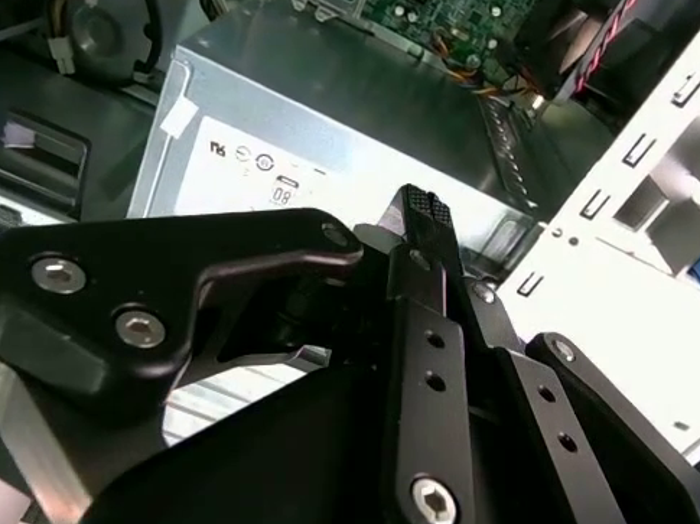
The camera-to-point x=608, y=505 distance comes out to 7.3 cm.
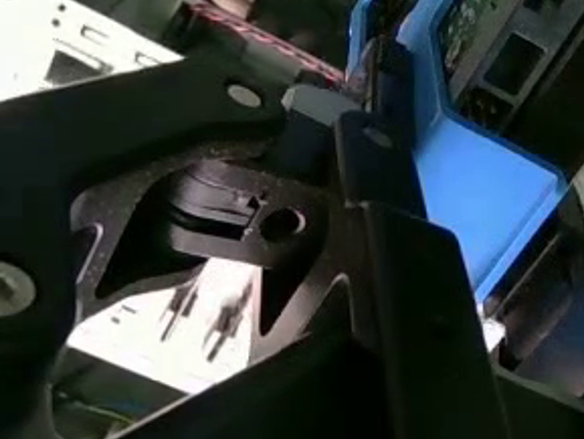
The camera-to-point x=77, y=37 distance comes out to 31.9 cm.
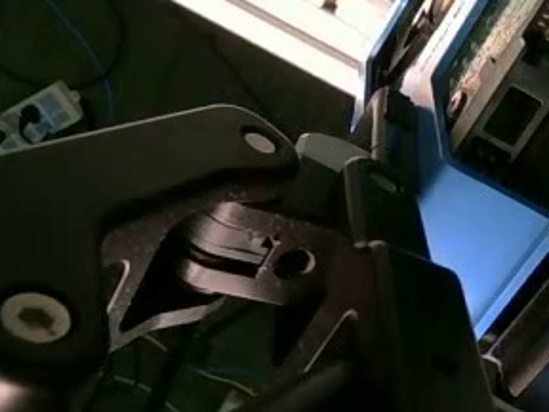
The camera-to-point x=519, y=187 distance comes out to 12.5 cm.
